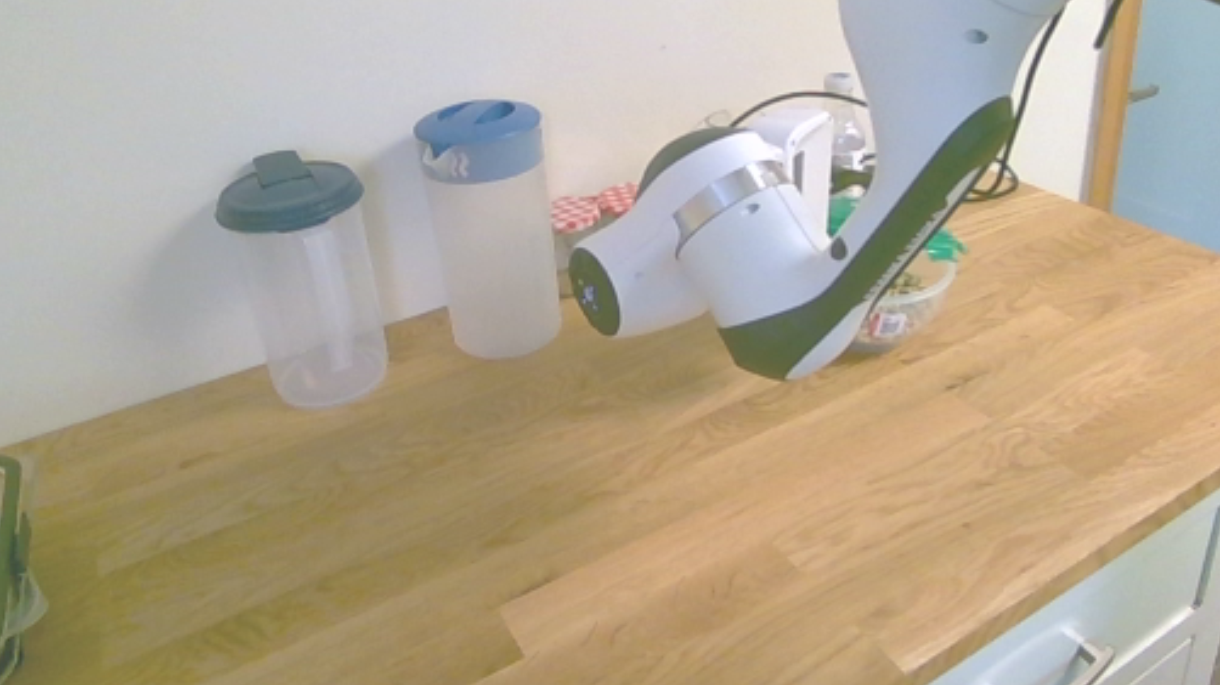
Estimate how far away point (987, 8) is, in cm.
45.2
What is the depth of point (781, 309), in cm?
60.1
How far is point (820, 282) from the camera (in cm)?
58.3
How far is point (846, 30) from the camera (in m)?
0.51
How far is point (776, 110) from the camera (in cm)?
79.2
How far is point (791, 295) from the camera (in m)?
0.60
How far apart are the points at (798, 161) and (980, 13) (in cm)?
34.0
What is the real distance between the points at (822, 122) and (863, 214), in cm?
25.6
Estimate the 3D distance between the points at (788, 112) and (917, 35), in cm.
31.3
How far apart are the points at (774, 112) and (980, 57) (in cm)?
32.1
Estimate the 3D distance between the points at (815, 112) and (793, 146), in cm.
3.6
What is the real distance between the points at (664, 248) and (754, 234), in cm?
6.7
